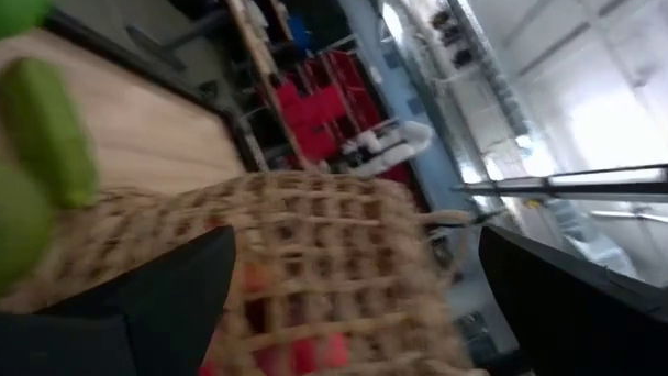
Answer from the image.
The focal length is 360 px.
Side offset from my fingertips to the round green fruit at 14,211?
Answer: 16.1 centimeters to the left.
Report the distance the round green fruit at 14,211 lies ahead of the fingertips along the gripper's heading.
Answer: Roughly 5.5 centimeters.
